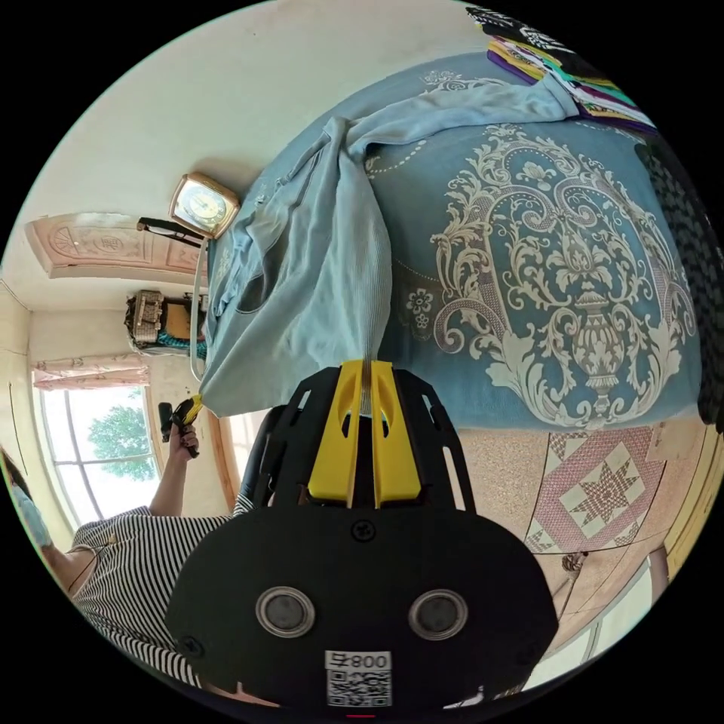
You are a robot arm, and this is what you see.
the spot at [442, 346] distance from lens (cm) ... 27.9
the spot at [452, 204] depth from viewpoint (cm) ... 25.5
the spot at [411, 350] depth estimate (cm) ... 30.8
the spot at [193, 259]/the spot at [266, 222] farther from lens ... spot at [193, 259]
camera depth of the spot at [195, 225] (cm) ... 86.5
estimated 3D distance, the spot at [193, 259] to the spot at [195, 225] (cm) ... 85.6
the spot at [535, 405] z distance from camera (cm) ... 19.9
